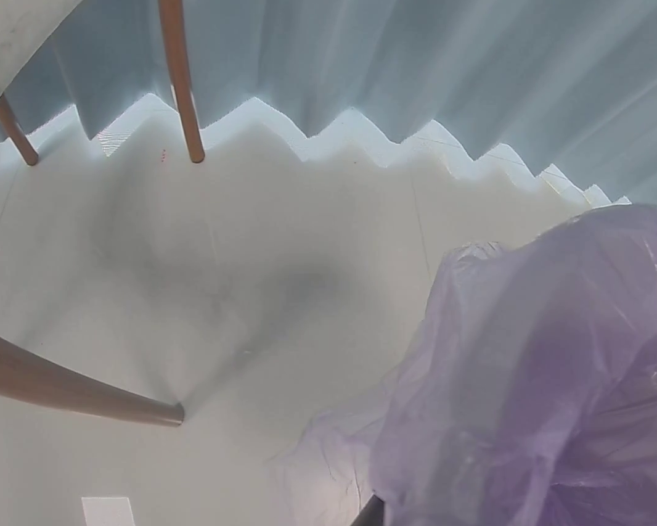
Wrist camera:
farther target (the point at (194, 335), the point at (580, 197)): the point at (580, 197)
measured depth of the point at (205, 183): 0.57 m
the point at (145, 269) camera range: 0.49 m
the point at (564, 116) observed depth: 0.58 m
